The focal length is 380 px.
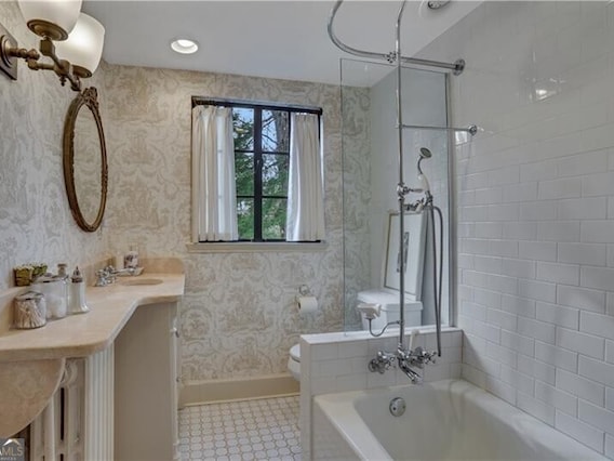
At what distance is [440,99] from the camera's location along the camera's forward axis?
2085mm

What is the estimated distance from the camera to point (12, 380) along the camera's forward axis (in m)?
1.06

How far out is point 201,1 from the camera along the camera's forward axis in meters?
1.81

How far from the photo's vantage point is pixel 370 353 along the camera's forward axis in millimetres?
1804

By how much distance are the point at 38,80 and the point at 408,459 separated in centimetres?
226

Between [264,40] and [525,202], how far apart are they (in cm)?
166

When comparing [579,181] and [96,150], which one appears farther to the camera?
[96,150]

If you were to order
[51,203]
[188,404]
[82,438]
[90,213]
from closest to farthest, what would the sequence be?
[82,438], [51,203], [90,213], [188,404]

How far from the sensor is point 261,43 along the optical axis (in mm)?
2255

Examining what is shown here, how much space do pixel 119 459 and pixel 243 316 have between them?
1135mm

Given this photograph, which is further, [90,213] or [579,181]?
[90,213]

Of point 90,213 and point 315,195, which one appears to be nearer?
point 90,213

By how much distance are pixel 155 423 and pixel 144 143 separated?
1.77 meters

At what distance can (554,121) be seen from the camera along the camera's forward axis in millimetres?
1481

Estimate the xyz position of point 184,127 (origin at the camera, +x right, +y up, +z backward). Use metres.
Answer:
(-0.88, 0.74, -2.68)

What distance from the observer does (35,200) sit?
1473 millimetres

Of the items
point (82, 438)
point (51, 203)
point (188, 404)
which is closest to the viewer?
point (82, 438)

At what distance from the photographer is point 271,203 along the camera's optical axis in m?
2.94

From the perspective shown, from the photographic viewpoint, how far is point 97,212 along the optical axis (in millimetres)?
2249

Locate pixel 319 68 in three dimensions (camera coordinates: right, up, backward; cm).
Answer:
(9, 113, -263)

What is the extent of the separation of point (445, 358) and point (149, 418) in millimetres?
1542

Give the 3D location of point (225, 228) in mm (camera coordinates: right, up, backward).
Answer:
(-588, 12, -2708)

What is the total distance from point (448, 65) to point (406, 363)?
1.57 m
